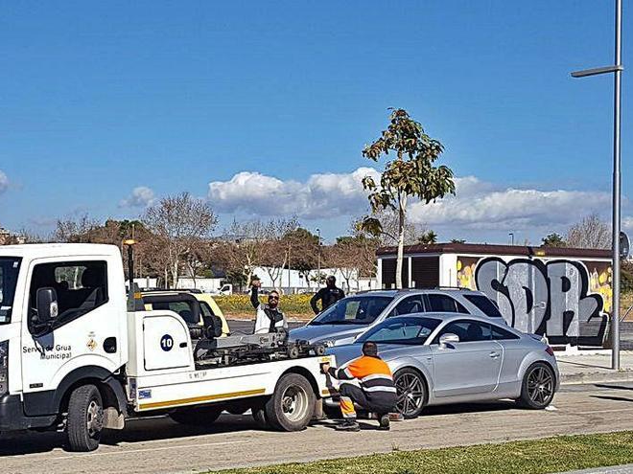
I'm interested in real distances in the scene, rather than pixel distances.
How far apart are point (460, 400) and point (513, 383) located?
1.03 meters

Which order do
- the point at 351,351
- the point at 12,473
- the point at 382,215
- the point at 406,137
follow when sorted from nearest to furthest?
1. the point at 12,473
2. the point at 351,351
3. the point at 406,137
4. the point at 382,215

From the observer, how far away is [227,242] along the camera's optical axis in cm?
7180

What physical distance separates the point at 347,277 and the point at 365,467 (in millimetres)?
63870

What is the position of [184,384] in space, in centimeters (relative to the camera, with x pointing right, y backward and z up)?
(-152, -1268, -170)

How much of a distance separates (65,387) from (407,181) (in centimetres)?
1655

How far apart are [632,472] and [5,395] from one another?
623cm

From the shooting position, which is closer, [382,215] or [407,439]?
[407,439]

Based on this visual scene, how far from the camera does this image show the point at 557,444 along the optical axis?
12.0 metres

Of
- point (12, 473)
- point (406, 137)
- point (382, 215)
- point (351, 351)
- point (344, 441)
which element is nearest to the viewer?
point (12, 473)

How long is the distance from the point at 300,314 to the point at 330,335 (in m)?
32.9

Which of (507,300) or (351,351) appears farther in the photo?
(507,300)

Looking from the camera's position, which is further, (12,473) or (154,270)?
(154,270)

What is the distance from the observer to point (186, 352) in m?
12.7

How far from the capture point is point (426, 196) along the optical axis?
2796 centimetres

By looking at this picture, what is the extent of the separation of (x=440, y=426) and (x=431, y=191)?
45.1ft

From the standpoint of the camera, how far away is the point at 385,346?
628 inches

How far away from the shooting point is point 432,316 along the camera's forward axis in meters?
16.5

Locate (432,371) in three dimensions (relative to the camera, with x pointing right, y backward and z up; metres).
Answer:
(1.62, -15.46, -1.88)

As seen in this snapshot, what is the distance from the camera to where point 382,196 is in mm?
27909

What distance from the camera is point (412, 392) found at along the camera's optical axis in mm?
15276

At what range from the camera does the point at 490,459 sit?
1097 centimetres

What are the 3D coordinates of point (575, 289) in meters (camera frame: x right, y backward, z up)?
(7.02, -29.89, -1.43)
